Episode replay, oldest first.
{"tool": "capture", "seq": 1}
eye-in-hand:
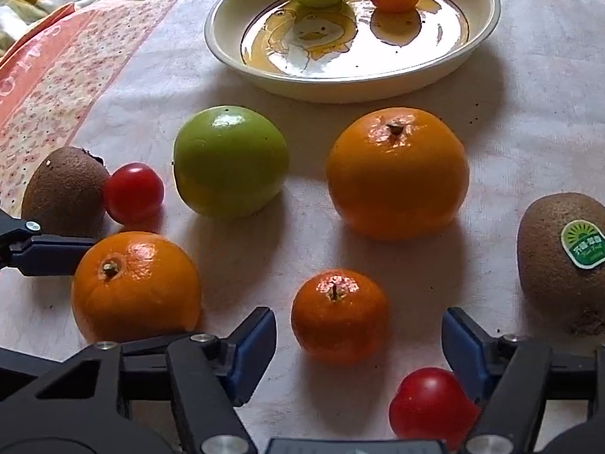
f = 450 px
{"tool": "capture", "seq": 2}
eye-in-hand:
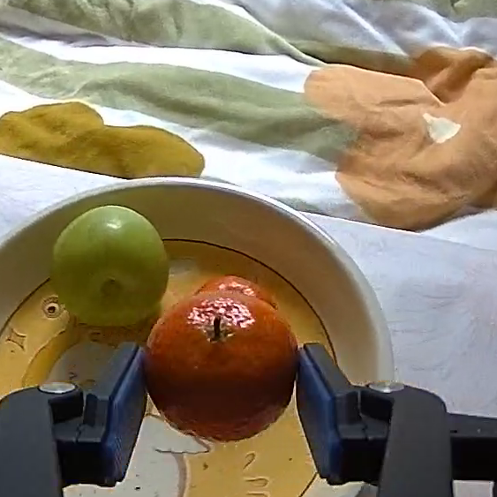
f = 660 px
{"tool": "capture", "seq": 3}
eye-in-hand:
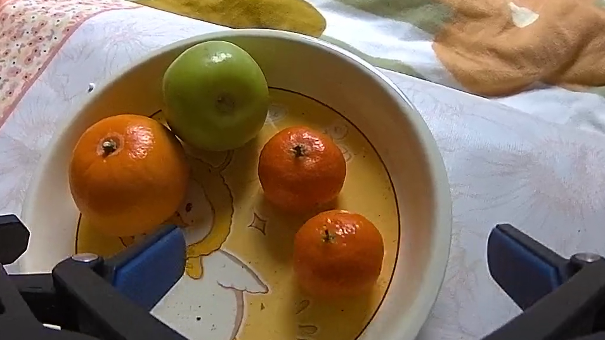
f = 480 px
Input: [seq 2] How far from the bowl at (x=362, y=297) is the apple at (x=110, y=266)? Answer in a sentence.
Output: My estimate is 109 mm.
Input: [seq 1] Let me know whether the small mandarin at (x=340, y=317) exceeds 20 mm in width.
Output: yes
